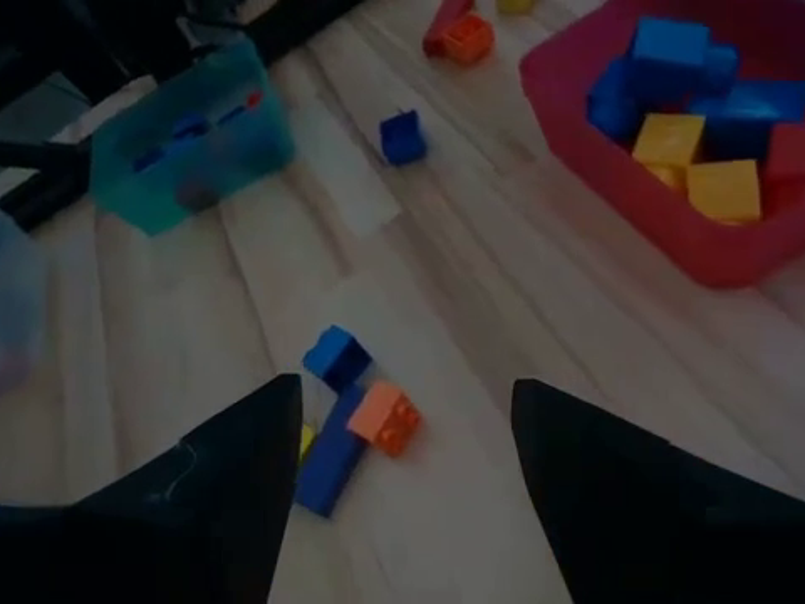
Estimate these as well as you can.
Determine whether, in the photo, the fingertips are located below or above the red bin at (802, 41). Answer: below
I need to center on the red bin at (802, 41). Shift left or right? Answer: right
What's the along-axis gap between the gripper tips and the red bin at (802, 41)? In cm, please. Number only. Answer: 22.5
